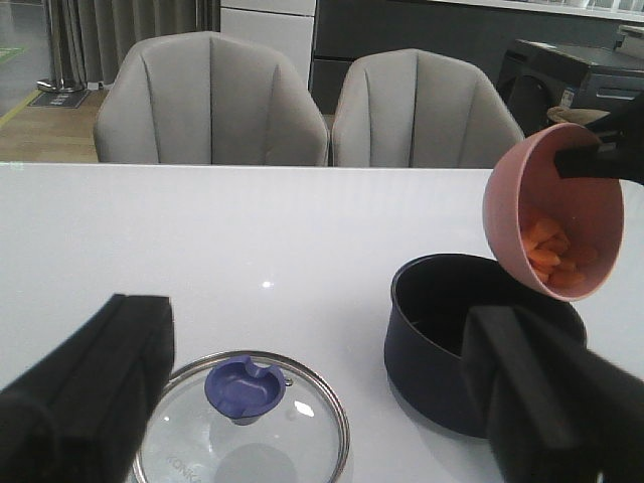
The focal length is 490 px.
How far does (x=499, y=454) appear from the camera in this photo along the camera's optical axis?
9.3 cm

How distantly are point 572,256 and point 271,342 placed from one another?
0.290m

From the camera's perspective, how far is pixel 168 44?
102.4 cm

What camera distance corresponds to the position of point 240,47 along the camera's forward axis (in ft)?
3.554

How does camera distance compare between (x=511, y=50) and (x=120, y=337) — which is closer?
(x=120, y=337)

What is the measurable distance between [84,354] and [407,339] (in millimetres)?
361

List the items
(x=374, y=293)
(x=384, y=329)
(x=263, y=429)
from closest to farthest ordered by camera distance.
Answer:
(x=263, y=429), (x=384, y=329), (x=374, y=293)

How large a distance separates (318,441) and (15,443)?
38.0 centimetres

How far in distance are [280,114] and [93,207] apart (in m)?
0.488

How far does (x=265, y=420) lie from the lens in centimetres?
42.4

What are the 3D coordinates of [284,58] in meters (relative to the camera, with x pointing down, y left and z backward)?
(-0.363, 0.085, -1.111)

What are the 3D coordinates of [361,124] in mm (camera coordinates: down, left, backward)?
(-223, -90, -1137)

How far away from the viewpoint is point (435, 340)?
1.721 ft

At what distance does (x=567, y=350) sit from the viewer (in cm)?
8.6

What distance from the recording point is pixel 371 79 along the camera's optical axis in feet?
3.790

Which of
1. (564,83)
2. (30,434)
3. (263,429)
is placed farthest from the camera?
(564,83)

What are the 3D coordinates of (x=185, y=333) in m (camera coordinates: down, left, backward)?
(0.114, 0.138, -0.504)

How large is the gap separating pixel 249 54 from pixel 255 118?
0.136 meters

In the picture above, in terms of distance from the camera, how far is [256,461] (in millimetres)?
391

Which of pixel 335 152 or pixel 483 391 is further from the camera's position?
pixel 335 152

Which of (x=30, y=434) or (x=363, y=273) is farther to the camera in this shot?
(x=363, y=273)

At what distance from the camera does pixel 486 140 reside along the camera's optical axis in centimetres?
119.0

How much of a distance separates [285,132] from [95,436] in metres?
1.032
